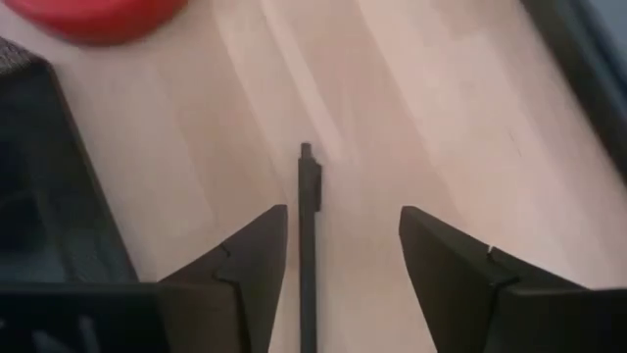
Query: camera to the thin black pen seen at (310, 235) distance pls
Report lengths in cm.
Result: About 19.4 cm
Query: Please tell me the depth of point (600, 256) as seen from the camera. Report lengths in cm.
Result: About 18.9 cm
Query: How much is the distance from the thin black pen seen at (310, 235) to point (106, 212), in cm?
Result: About 12.7 cm
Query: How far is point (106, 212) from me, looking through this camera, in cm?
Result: About 19.6 cm
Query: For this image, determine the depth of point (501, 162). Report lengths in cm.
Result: About 19.8 cm
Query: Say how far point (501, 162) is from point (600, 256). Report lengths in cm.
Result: About 7.9 cm
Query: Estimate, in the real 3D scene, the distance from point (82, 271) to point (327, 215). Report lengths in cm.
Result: About 14.9 cm
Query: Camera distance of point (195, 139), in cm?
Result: About 20.6 cm
